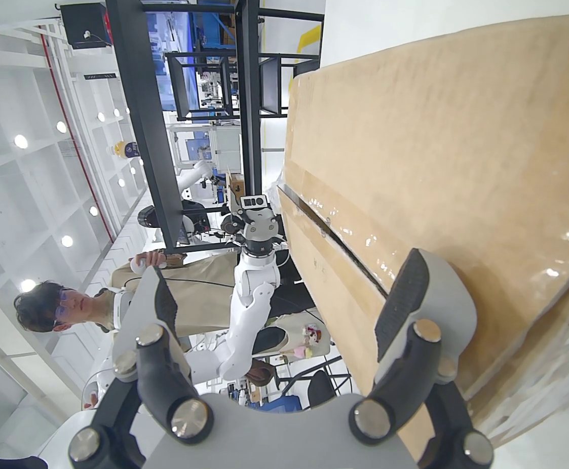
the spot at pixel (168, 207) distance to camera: 851 millimetres
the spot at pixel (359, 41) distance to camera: 419 millimetres
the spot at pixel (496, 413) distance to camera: 95 millimetres
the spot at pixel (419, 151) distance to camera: 105 millimetres
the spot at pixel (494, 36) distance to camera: 68 millimetres
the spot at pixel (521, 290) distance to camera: 65 millimetres
